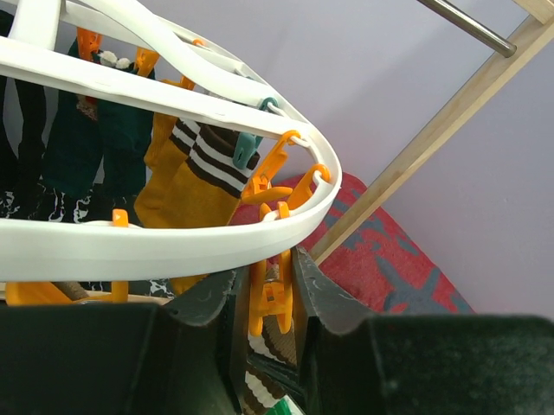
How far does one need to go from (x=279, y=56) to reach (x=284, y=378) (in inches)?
21.08

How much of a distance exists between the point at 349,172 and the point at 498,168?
35.2 centimetres

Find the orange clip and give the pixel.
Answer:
[273,309]

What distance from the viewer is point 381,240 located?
0.711m

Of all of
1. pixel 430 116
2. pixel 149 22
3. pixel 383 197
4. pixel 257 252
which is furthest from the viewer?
pixel 430 116

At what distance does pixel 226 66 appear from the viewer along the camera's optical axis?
0.326 m

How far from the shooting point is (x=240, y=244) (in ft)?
0.370

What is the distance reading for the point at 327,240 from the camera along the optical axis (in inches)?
18.29

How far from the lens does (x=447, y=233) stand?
852mm

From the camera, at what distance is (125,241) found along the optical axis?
92 mm

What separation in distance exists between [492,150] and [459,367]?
892 mm

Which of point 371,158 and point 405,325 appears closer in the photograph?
point 405,325

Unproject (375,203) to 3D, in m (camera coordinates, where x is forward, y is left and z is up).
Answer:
(0.405, -0.116, 0.008)

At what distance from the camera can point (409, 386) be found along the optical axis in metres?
0.033

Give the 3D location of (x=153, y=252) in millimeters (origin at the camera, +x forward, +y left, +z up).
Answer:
(97, 36, -12)

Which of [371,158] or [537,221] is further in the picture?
[371,158]

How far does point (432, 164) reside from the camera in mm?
892
